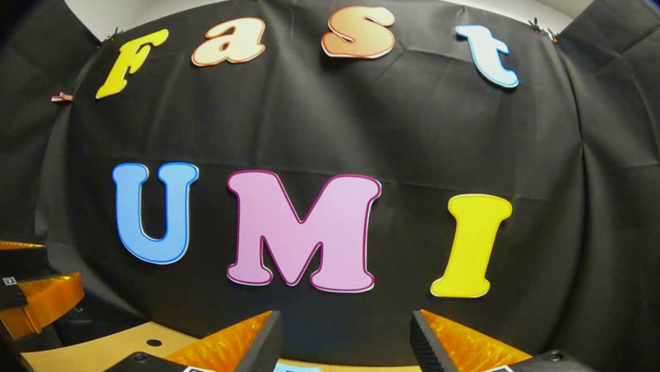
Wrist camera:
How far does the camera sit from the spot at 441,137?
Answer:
Its depth is about 56.9 cm.
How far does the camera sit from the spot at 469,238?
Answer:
Its depth is about 54.3 cm.
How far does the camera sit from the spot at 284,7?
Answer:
Its depth is about 67.2 cm.
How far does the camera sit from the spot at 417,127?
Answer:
Its depth is about 57.5 cm.
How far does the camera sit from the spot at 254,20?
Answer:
Its depth is about 65.7 cm.
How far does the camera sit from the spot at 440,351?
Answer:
Its depth is about 8.2 cm.
